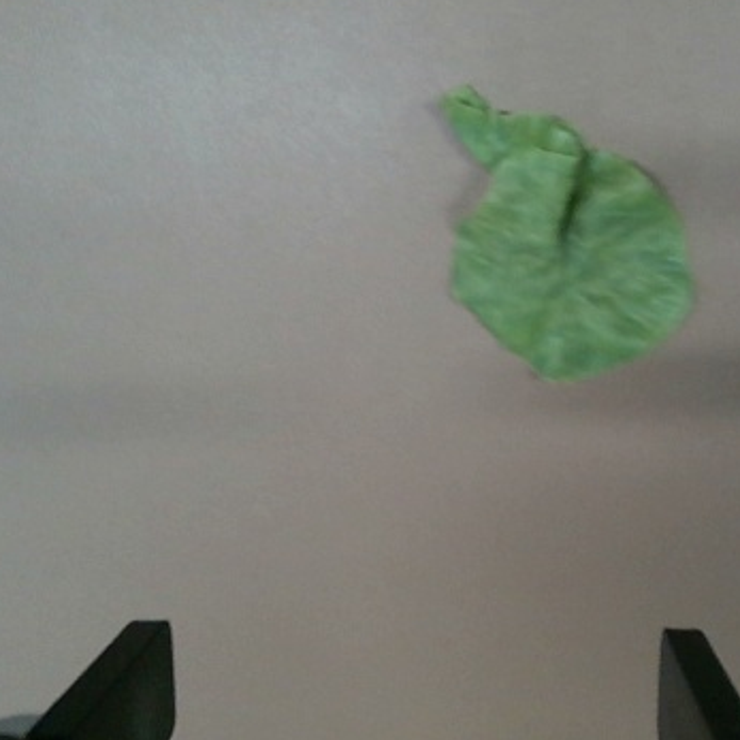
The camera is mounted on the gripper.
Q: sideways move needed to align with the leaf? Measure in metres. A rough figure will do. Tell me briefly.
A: Estimate: 0.06 m to the right.
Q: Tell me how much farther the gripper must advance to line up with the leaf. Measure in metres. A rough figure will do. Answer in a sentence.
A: It's 0.23 m.
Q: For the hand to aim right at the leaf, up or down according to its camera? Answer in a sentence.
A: Go up.
